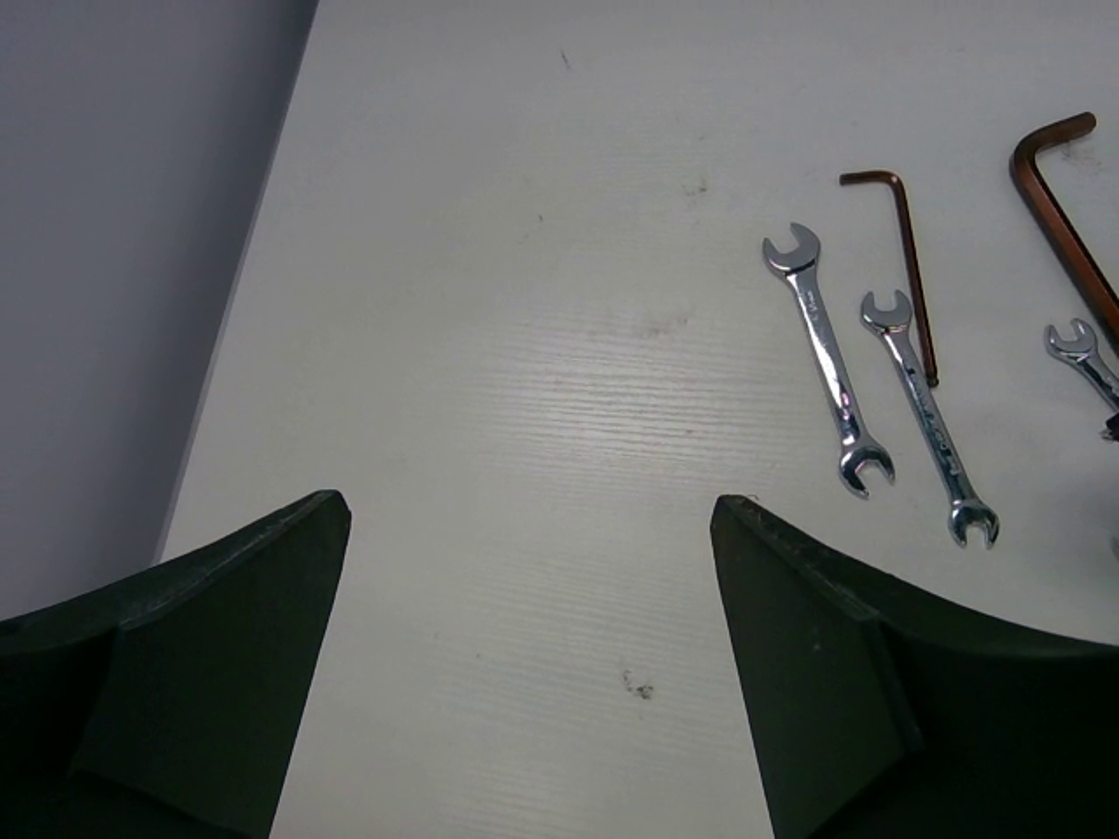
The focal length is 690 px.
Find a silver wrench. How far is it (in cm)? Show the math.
Pixel: (969, 511)
Edge pixels: (886, 312), (973, 525)
Span in pixels = √((973 − 886)² + (525 − 312)²) = 230 px
Physical span ≈ 11.3 cm
Depth = focal length × physical span / span in pixels = 690 × 11.3 / 230 = 33.9 cm
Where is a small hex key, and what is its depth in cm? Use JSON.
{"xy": [876, 175], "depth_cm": 37.0}
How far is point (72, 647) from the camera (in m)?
0.066
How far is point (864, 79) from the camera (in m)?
0.389
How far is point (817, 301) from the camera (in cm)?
35.7
